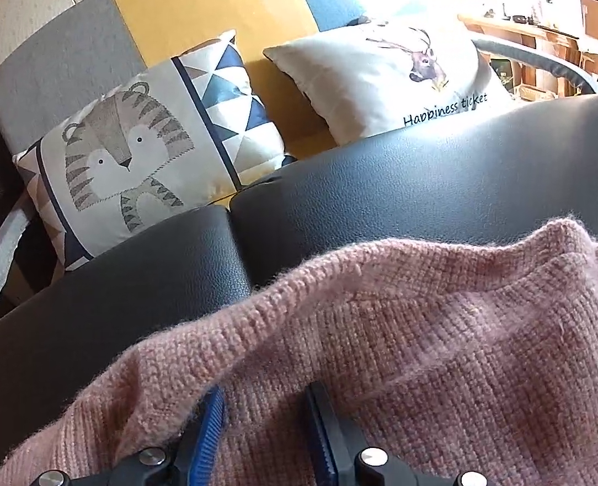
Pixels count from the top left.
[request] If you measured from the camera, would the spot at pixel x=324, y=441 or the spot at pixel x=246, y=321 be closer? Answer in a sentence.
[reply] The nearer one is the spot at pixel x=324, y=441.
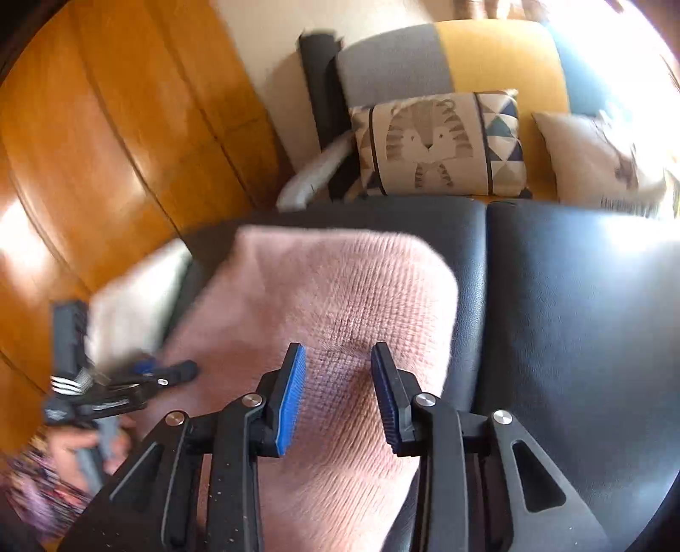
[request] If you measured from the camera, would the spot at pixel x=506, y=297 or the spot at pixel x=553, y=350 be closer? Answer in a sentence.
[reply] The nearer one is the spot at pixel x=553, y=350.
